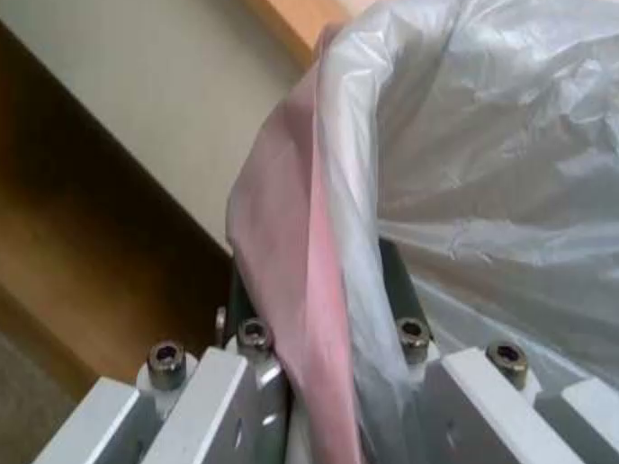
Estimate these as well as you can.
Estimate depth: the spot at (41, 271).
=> Around 50.0 centimetres
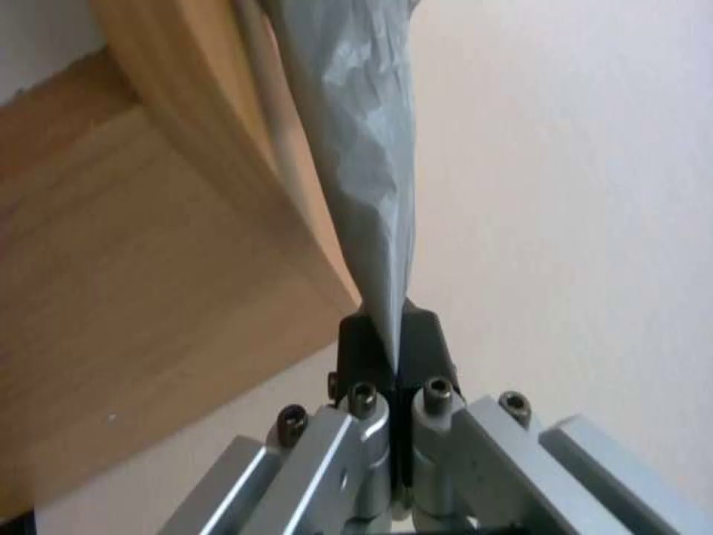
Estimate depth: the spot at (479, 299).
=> Around 35.5 centimetres
